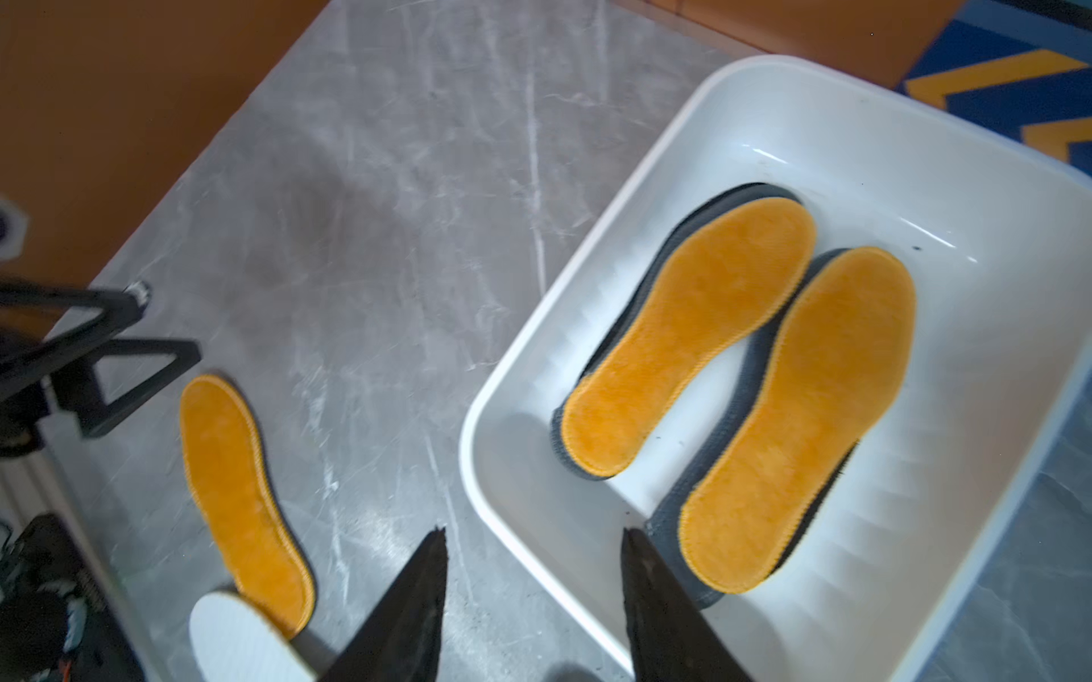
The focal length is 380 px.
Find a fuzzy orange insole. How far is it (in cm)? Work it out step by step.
Position in the image: (839, 358)
Edges: (715, 588), (893, 257)
Apparent size = √((893 − 715)² + (588 − 257)²) = 376 px
Real size ≈ 24.0 cm
Distance from the camera = focal length × real size / apparent size = 380 × 24.0 / 376 = 24.3 cm
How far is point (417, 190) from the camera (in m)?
0.39
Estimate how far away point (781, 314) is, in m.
0.27
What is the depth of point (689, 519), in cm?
24.5
